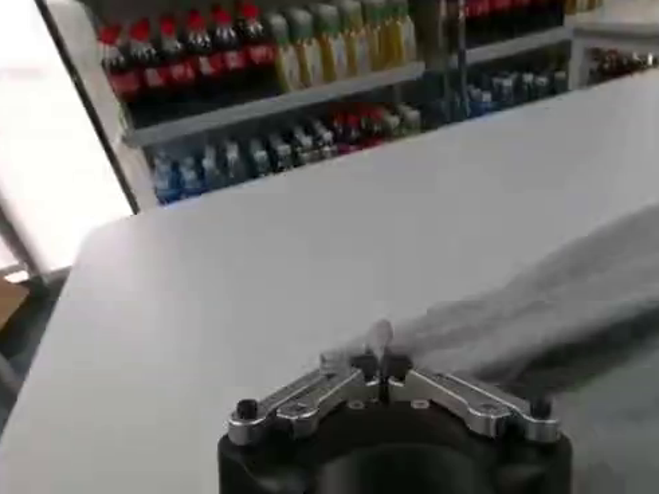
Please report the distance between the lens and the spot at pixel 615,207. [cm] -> 37.5cm.
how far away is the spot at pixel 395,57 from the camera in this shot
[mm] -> 1309mm.
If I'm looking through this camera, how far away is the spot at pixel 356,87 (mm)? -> 1305mm.
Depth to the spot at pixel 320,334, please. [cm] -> 31.1cm.
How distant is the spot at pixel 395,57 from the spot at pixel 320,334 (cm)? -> 119.4cm.
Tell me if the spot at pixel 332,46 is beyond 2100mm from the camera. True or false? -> False.
